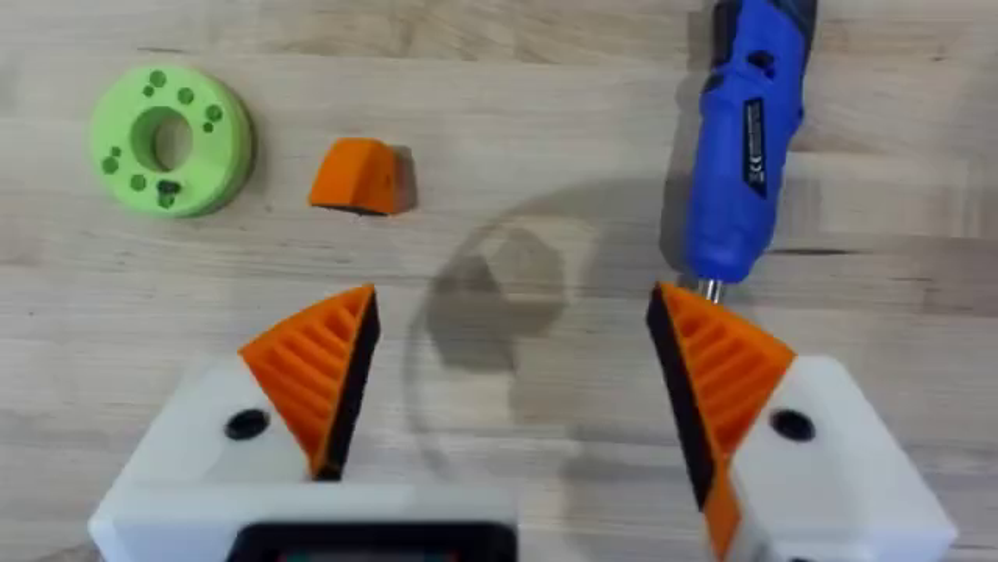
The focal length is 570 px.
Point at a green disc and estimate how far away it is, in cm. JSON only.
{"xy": [164, 92], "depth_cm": 32.7}
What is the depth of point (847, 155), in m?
0.335
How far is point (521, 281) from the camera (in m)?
0.346
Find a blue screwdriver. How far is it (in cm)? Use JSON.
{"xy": [764, 28], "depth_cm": 29.7}
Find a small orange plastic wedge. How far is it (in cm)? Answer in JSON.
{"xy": [354, 188], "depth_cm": 26.4}
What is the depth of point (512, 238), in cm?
34.5
